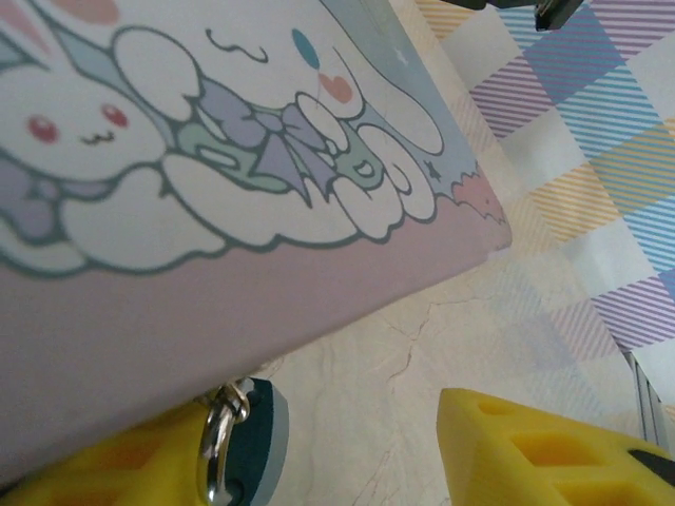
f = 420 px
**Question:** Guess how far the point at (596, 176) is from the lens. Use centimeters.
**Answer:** about 55.6 centimeters

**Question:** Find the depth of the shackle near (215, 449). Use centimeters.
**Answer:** about 8.1 centimeters

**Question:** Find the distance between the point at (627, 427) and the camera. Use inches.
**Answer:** about 15.4 inches

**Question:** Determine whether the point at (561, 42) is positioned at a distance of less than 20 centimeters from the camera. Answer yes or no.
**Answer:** no

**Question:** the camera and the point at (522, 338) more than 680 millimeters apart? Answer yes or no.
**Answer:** no

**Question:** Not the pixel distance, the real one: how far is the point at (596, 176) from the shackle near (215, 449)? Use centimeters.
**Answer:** about 62.7 centimeters

